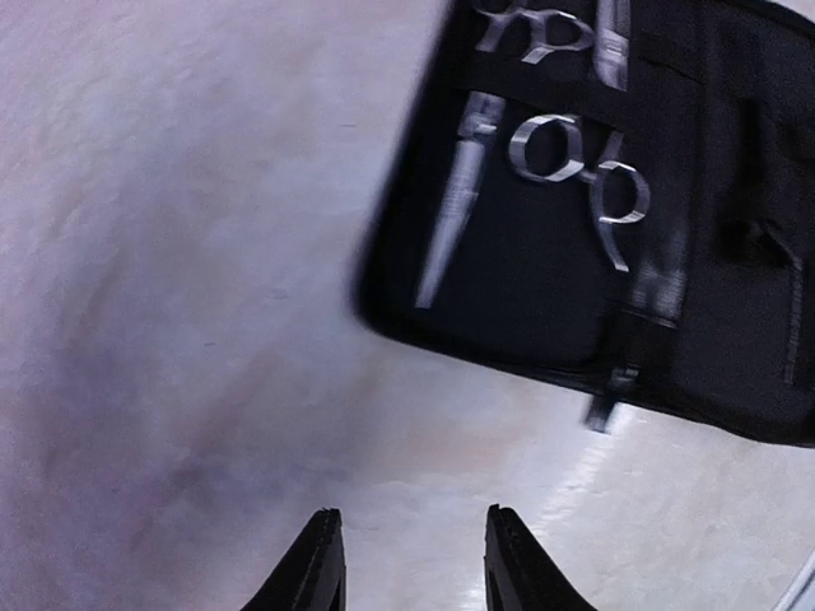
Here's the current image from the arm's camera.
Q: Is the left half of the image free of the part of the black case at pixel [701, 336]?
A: Yes
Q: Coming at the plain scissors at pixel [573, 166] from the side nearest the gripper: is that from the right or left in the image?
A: Left
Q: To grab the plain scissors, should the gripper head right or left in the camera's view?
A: Right
